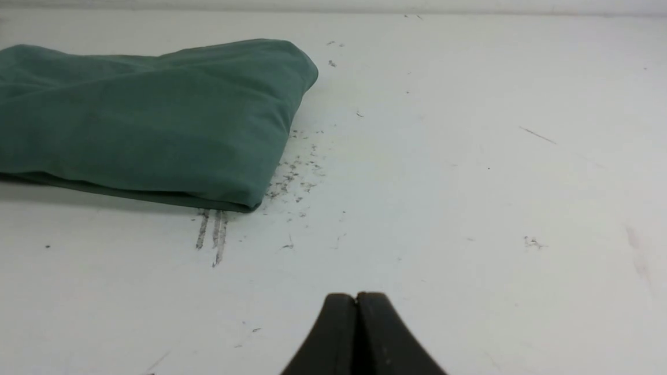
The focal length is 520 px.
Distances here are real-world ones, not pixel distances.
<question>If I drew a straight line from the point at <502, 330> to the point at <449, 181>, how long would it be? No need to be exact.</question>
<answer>around 15 cm</answer>
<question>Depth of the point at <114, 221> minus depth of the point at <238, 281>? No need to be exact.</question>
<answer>around 5 cm</answer>
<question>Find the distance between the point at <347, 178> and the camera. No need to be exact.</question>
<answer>around 42 cm</answer>
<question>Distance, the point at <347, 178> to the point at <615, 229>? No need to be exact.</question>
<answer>around 20 cm</answer>
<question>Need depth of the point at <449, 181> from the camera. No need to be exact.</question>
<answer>around 41 cm</answer>
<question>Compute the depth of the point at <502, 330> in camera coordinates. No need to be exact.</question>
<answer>around 29 cm</answer>
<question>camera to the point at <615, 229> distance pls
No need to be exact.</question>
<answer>around 36 cm</answer>
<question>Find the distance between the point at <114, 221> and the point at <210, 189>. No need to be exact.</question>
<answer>around 7 cm</answer>
